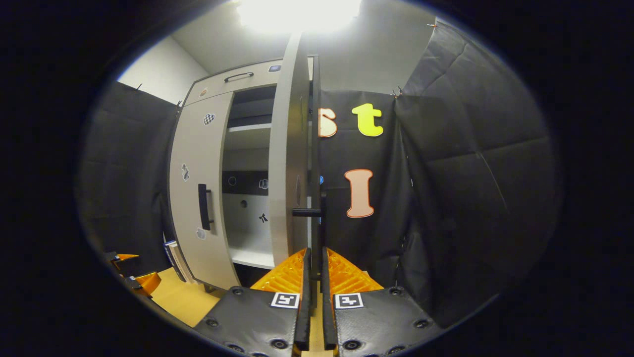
Prompt: Find the depth of the point at (335, 100).
Response: about 38.5 in

Prompt: Tell me the distance from the viewpoint to the point at (232, 185).
Response: about 28.2 in

Prompt: Quick one: depth of the point at (412, 91)?
Response: about 24.8 in

Prompt: Does the camera see the point at (404, 252) at a greater distance than the point at (209, 162)? (Y/N)
Response: Y

Prompt: Tell me the distance from the viewpoint to the point at (324, 70).
Response: about 39.5 in

Prompt: The point at (392, 111) — depth?
Response: about 37.1 in

Prompt: Distance, the point at (392, 111) to the point at (404, 252)?
Response: about 43.4 in

Prompt: distance the point at (335, 100) and the point at (324, 70)
Response: about 16.1 in

